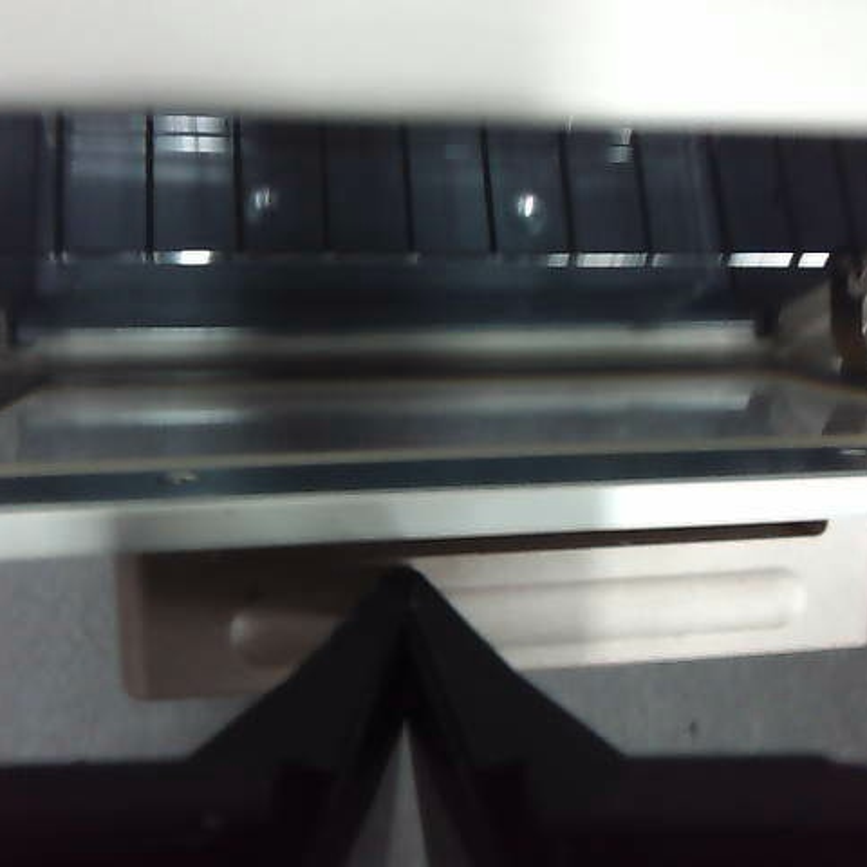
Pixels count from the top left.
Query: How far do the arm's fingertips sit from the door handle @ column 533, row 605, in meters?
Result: About 0.075 meters.
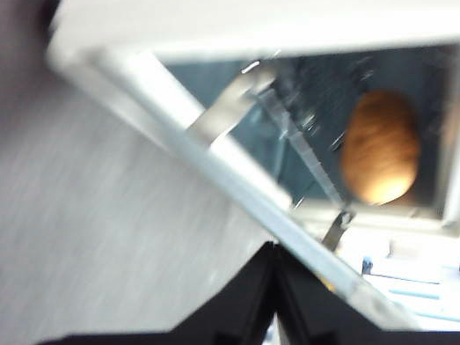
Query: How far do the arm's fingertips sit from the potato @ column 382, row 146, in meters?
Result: About 0.191 meters.
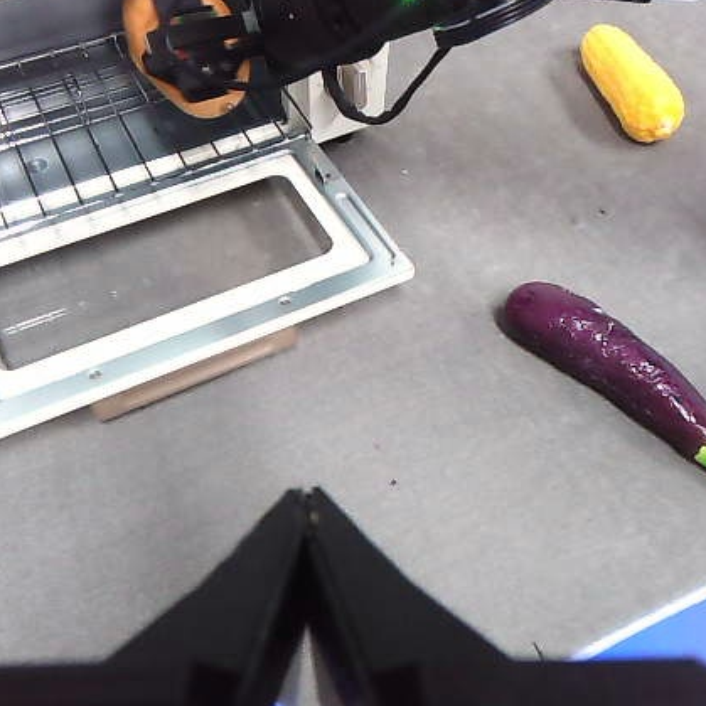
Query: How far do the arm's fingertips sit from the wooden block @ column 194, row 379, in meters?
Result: About 0.373 meters.
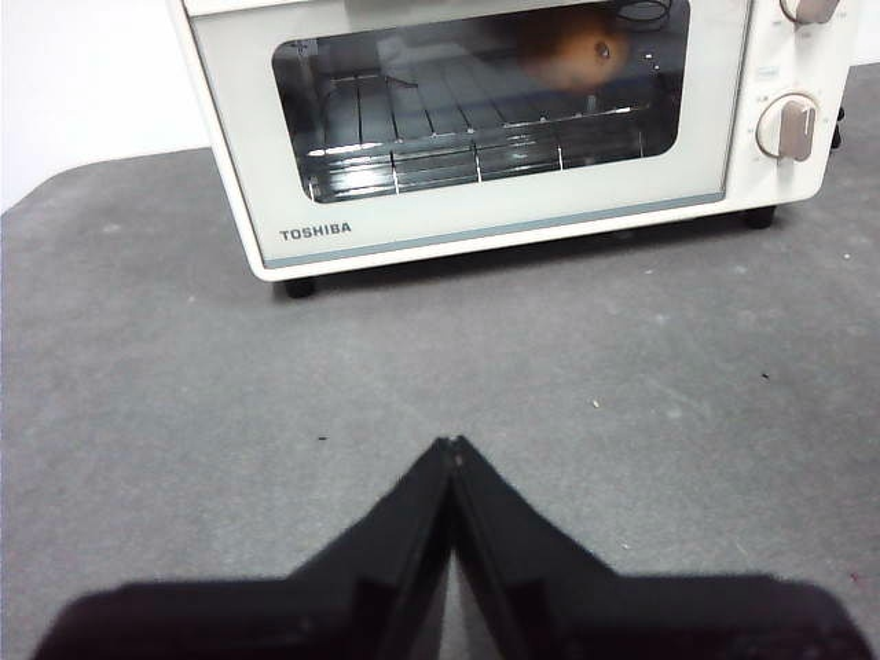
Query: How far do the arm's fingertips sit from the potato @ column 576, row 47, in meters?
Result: About 0.291 meters.
